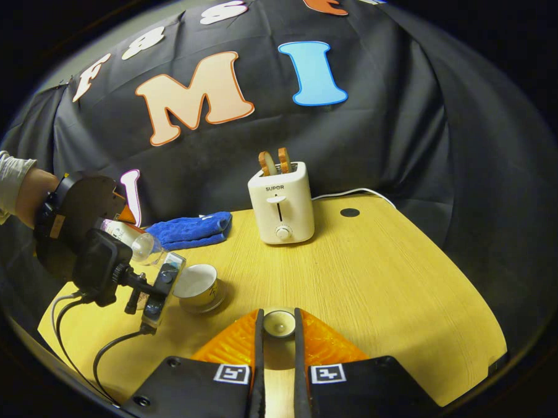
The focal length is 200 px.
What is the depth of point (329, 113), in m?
0.495
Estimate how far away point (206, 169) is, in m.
0.637
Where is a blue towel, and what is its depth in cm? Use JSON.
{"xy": [185, 232], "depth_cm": 56.8}
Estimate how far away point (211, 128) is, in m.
0.551
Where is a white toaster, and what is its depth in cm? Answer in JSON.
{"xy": [281, 199], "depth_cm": 37.5}
